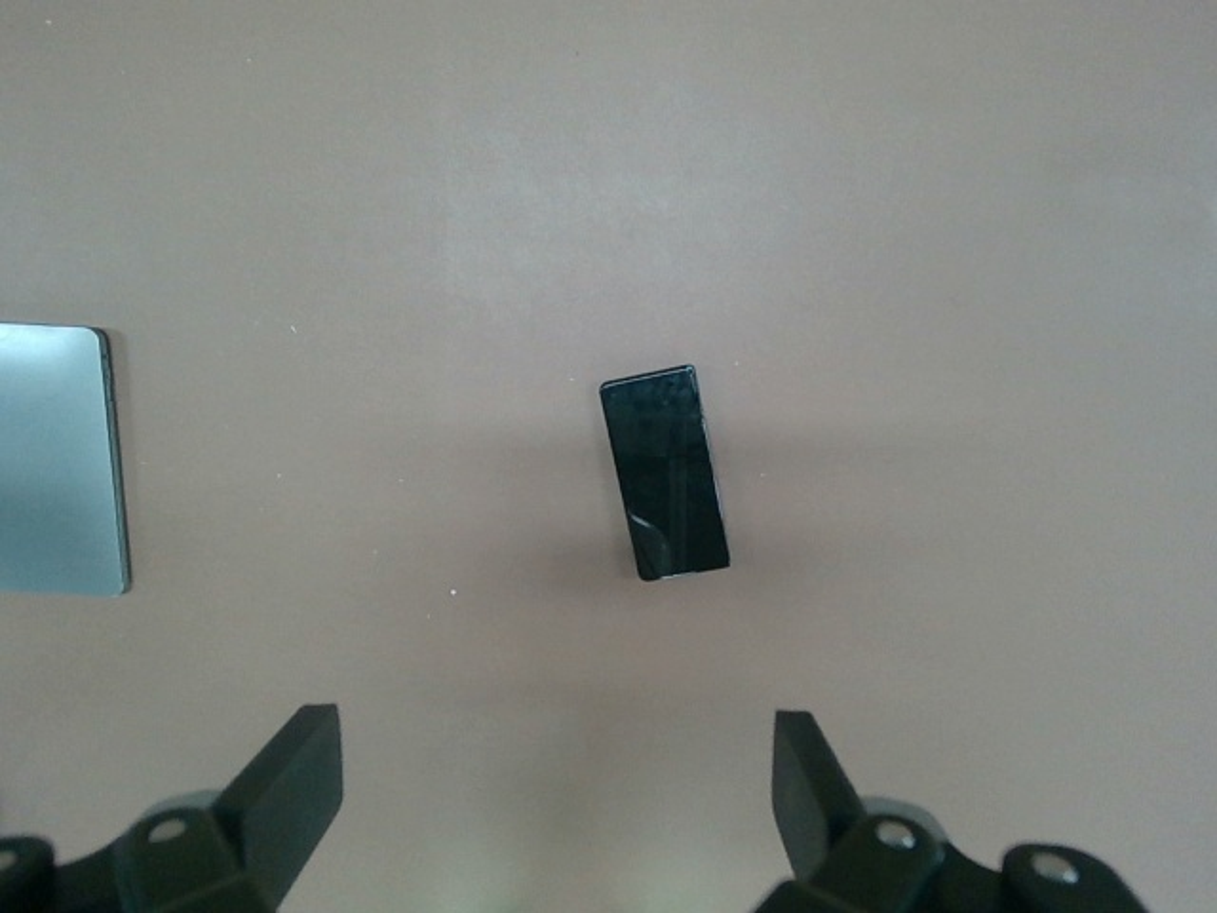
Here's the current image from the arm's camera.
### Exceeds 3 cm in width: the phone at (653, 409)?
Yes

### how long is the phone at (653, 409)
Use cm. Digits only.
15.5

### how far away is the phone at (653, 409) from the camera in this shot
Use cm. Digits only.
54.6

